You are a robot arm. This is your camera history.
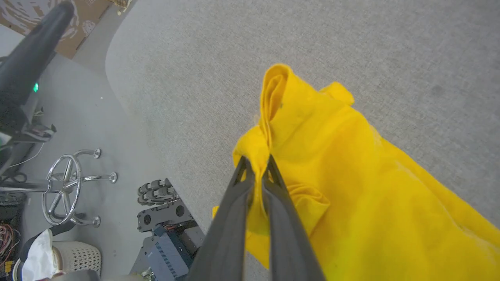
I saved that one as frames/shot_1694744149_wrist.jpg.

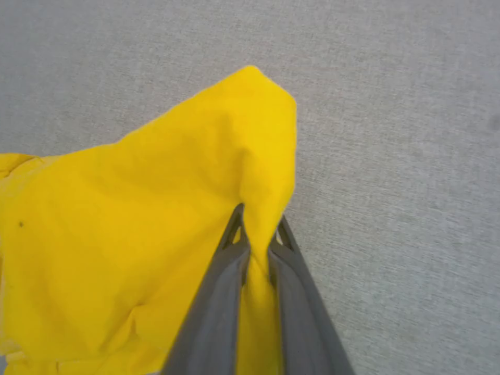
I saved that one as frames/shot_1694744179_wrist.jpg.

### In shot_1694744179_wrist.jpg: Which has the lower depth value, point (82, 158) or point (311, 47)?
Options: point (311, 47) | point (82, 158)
point (82, 158)

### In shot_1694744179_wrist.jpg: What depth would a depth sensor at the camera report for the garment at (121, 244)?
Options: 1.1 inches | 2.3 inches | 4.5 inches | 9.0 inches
4.5 inches

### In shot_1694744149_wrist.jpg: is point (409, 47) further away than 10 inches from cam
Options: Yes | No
No

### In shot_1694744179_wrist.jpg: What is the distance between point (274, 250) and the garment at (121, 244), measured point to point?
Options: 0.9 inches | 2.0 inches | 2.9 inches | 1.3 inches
2.9 inches

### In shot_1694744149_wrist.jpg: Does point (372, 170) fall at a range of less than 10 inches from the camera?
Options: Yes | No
Yes

